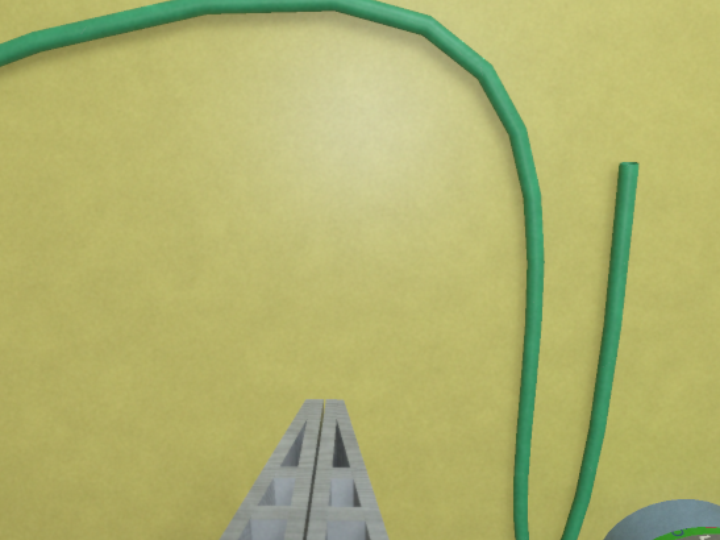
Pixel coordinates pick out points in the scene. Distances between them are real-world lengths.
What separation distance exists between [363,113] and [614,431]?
0.529 ft

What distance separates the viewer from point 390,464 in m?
0.22

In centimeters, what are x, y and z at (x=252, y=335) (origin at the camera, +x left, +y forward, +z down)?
(4.2, 20.2, 2.5)

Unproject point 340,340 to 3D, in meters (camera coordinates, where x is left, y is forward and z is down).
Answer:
(0.008, 0.203, 0.027)

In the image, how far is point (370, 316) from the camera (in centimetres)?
19.9

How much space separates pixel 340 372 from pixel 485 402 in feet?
0.20

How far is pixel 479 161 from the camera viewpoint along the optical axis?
0.590ft

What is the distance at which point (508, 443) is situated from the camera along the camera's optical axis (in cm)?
21.7

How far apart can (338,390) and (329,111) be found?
0.11m

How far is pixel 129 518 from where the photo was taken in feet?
0.77

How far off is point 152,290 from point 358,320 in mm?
79

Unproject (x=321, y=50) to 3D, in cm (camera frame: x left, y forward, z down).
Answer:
(1.2, 16.9, -7.1)

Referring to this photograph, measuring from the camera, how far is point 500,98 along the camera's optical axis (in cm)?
16.7

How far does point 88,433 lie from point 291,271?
0.377 feet

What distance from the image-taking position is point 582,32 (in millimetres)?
166

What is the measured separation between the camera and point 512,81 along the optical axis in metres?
0.17

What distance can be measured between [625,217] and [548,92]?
5.0cm

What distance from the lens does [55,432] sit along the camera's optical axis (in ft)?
0.72
